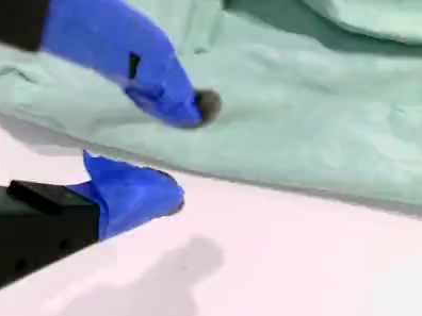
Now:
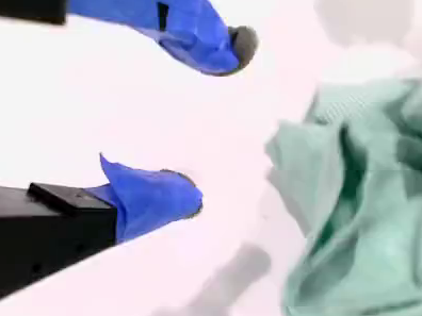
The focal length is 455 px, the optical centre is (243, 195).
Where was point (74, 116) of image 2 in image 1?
out of view
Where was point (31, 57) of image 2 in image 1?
out of view
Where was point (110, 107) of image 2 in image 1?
out of view
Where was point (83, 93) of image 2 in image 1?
out of view
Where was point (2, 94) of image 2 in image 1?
out of view
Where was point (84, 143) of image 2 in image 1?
out of view
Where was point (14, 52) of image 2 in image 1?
out of view
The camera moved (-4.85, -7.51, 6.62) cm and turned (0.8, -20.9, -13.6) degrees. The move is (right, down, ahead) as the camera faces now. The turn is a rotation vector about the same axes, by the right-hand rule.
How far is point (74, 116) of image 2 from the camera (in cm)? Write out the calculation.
Same point in image 1: out of view, so can't triangulate
Depth ~ 31.9 cm
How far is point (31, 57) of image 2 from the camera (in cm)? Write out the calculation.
Same point in image 1: out of view, so can't triangulate
Depth ~ 37.3 cm
